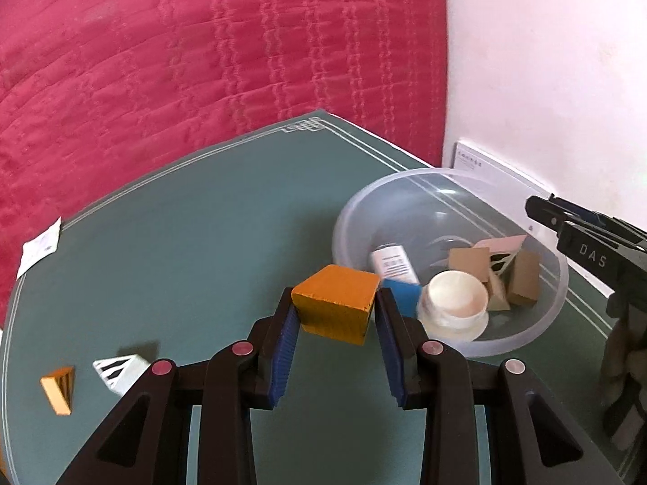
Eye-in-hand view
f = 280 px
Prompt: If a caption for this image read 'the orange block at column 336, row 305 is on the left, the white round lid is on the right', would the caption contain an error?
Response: No.

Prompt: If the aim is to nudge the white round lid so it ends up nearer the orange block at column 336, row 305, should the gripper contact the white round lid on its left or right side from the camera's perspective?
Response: Right.

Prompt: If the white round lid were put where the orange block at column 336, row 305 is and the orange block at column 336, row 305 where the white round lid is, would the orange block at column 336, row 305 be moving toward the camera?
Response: No.

